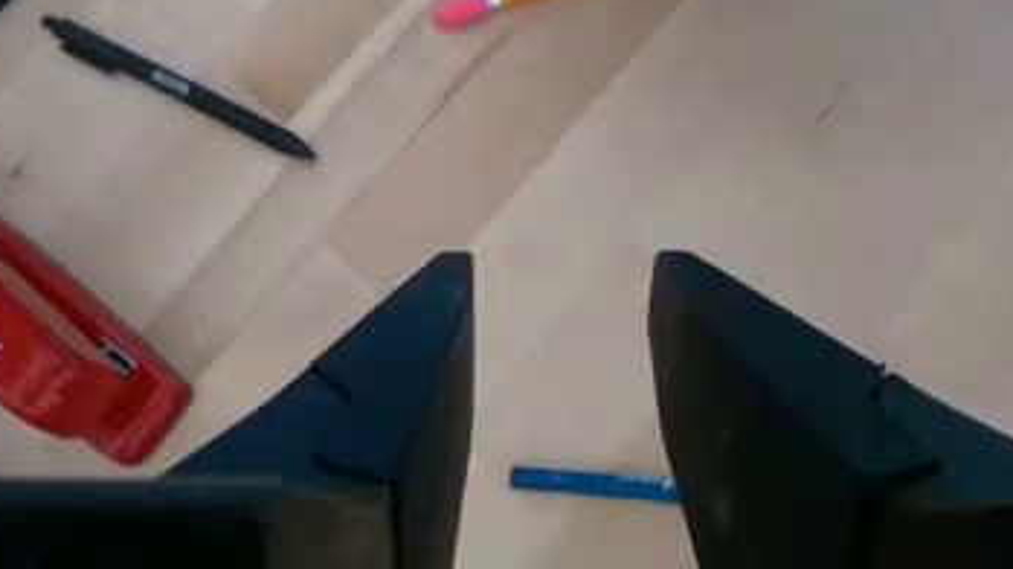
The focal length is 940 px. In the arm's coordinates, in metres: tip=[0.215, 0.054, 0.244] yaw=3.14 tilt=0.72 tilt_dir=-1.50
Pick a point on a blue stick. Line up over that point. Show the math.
Blue stick: at (535, 477)
Going straight down, the gripper lands at: (549, 447)
Gap right in the picture ≈ -0.005 m
Gap up in the picture ≈ -0.011 m
Picture right, in the arm's axes = (cos(yaw), sin(yaw)) = (cos(3.14), sin(3.14)) = (-1.000, 0.002)
Picture up, in the arm's axes = (-sin(yaw), cos(yaw)) = (-0.002, -1.000)
Move = gap right × picture right + gap up × picture up = -0.005 × (-1.000, 0.002) + (-0.011) × (-0.002, -1.000) = (0.005, 0.011) m
Target = tip + move = (0.215, 0.054) + (0.005, 0.011) = (0.220, 0.065) m
Distance to move = √(0.005² + 0.011²) = 0.012 m
Already lined up (within 0.02 m)? 0.012 < 0.02, so yes
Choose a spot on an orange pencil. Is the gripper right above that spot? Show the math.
Orange pencil: at (471, 7)
Going straight down, the gripper lands at: (549, 447)
Gap right in the picture ≈ -0.027 m
Gap up in the picture ≈ 0.183 m
Picture right, in the arm's axes = (cos(yaw), sin(yaw)) = (cos(3.14), sin(3.14)) = (-1.000, 0.002)
Picture up, in the arm's axes = (-sin(yaw), cos(yaw)) = (-0.002, -1.000)
Move = gap right × picture right + gap up × picture up = -0.027 × (-1.000, 0.002) + 0.183 × (-0.002, -1.000) = (0.027, -0.183) m
Target = tip + move = (0.215, 0.054) + (0.027, -0.183) = (0.242, -0.129) m
Distance to move = √(0.027² + (-0.183)²) = 0.185 m
Lined up (within 0.02 m)? 0.185 ≥ 0.02, so no
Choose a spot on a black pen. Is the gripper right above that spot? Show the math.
Black pen: at (91, 47)
Going straight down, the gripper lands at: (549, 447)
Gap right in the picture ≈ -0.198 m
Gap up in the picture ≈ 0.171 m
Picture right, in the arm's axes = (cos(yaw), sin(yaw)) = (cos(3.14), sin(3.14)) = (-1.000, 0.002)
Picture up, in the arm's axes = (-sin(yaw), cos(yaw)) = (-0.002, -1.000)
Move = gap right × picture right + gap up × picture up = -0.198 × (-1.000, 0.002) + 0.171 × (-0.002, -1.000) = (0.198, -0.171) m
Target = tip + move = (0.215, 0.054) + (0.198, -0.171) = (0.413, -0.117) m
Distance to move = √(0.198² + (-0.171)²) = 0.262 m
Lined up (within 0.02 m)? 0.262 ≥ 0.02, so no
